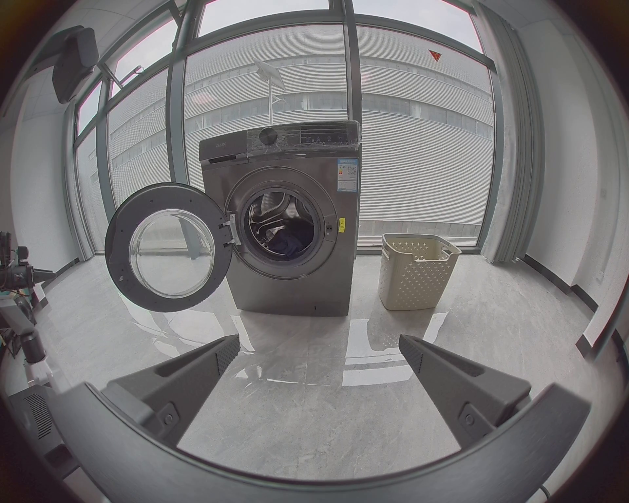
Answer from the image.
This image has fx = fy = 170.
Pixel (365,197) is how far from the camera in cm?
About 127.2 cm
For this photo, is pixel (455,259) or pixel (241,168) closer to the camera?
Pixel (241,168)
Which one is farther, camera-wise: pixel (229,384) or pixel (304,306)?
Pixel (304,306)
